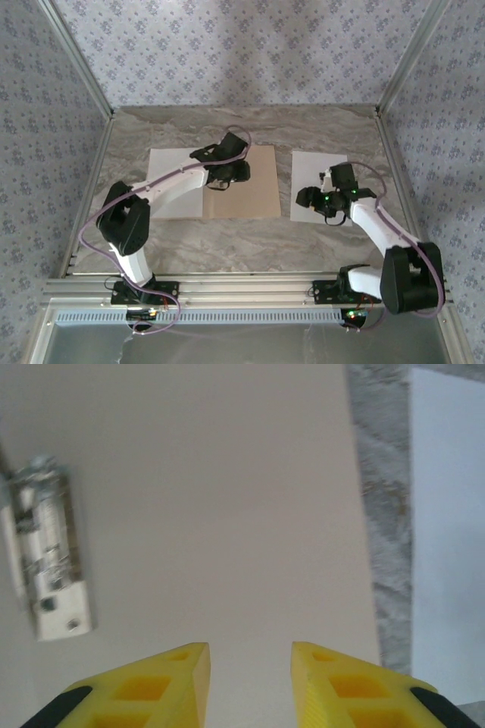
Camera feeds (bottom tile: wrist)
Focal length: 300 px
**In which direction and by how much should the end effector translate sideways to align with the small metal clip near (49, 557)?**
Left by 0.117 meters

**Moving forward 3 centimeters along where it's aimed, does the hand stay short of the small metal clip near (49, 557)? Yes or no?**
Yes

